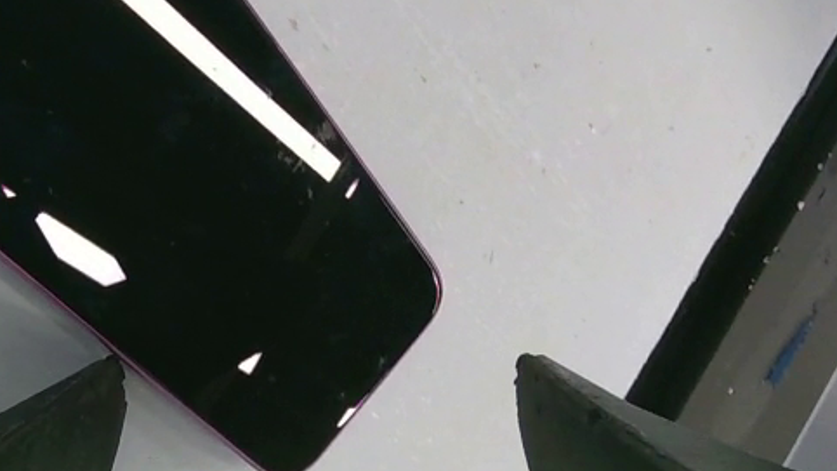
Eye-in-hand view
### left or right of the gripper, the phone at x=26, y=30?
left

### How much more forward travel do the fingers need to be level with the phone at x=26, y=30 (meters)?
0.031 meters

